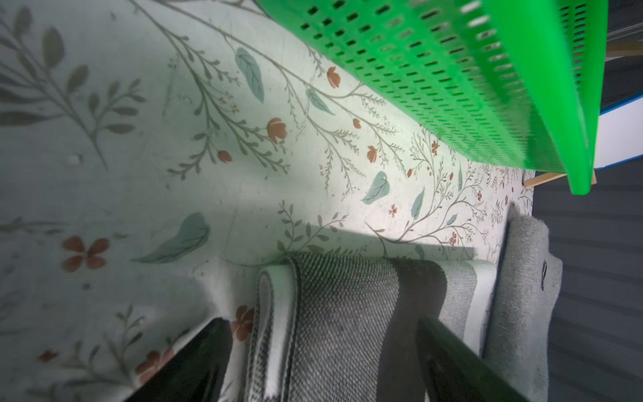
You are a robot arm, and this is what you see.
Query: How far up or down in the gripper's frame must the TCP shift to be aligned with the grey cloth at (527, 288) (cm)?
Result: 17.8 centimeters down.
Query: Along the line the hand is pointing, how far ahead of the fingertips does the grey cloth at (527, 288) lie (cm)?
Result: 18.6 centimeters.
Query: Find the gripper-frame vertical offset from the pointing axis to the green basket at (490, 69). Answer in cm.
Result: 9.1 centimeters up.
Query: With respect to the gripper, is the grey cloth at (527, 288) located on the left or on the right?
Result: Right.
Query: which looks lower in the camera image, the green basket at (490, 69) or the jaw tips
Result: The jaw tips.
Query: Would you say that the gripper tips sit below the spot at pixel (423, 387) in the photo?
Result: No.
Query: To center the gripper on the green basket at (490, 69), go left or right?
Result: Right.
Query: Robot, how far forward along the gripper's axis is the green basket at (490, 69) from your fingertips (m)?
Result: 0.045 meters.
